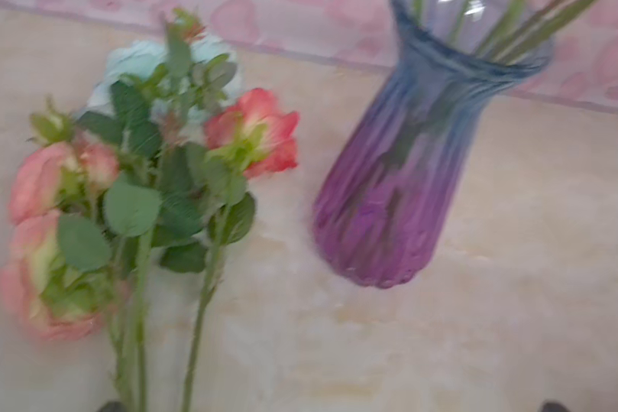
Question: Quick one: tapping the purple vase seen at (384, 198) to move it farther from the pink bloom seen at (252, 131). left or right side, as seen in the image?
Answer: Left.

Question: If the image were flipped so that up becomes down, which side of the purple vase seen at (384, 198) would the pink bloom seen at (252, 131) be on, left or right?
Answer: Left.

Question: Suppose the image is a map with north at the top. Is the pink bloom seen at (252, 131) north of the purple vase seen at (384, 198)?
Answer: Yes.

